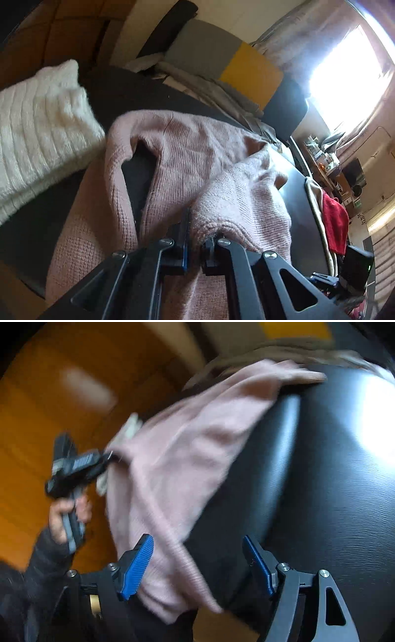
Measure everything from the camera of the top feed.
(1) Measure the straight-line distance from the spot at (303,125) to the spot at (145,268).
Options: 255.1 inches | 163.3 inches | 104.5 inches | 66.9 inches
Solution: 66.9 inches
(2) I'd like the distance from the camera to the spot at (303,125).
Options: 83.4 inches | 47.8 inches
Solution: 47.8 inches
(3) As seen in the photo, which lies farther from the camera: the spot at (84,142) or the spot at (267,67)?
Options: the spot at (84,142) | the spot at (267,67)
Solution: the spot at (267,67)
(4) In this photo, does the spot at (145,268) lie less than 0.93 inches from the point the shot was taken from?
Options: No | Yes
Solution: No
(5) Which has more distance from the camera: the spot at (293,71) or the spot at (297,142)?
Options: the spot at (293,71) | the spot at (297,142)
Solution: the spot at (297,142)
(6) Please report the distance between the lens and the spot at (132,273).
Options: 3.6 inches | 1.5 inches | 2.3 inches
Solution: 2.3 inches
